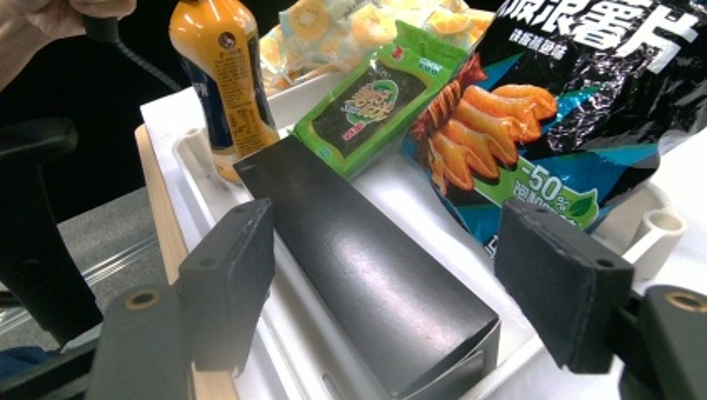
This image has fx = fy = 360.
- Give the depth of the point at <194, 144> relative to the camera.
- 33.7 cm
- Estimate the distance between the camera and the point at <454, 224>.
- 23.9 cm
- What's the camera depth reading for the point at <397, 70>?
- 31.3 cm
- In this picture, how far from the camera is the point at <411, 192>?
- 27.1 cm
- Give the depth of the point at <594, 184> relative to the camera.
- 15.9 cm
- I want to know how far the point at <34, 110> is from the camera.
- 108.9 cm
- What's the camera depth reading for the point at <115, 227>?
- 145.6 cm
